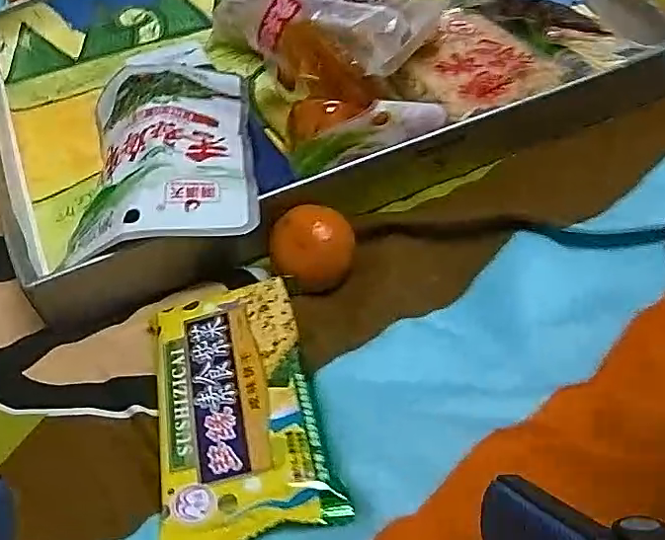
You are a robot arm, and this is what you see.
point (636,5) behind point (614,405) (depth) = 6.6 in
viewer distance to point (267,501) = 7.9 in
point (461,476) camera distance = 7.7 in
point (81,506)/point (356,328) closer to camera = Point (81,506)
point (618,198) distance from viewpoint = 11.1 in
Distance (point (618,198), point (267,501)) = 7.2 in
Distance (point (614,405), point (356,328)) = 3.8 in
